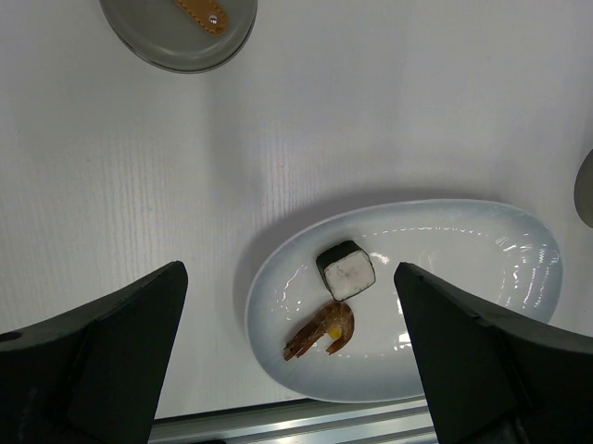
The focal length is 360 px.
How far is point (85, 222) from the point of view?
10.92 inches

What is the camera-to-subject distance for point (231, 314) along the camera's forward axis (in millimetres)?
323

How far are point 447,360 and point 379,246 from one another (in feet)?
0.767

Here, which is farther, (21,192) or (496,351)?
(21,192)

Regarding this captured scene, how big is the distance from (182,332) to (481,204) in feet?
0.945

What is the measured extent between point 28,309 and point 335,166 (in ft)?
0.900

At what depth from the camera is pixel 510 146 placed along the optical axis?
0.348m

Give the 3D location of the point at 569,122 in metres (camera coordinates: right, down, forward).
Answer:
(0.272, -0.103, 0.357)

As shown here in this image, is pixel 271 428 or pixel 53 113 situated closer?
pixel 53 113

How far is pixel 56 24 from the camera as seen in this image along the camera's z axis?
0.244m

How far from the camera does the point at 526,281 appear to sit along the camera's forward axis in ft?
1.222

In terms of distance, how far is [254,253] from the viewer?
315 millimetres

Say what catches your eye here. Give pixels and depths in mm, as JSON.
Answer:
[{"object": "white plate", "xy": [463, 240], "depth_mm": 353}, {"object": "white square", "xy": [350, 273], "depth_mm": 305}, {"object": "orange shrimp", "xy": [321, 330], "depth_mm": 327}, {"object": "grey lid", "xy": [157, 37], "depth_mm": 243}]

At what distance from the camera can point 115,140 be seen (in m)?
0.269

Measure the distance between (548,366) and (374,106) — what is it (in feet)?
0.914

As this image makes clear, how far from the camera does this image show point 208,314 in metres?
0.318

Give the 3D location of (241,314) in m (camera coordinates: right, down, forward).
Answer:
(-0.051, 0.080, 0.325)

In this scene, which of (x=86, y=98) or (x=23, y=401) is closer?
(x=23, y=401)
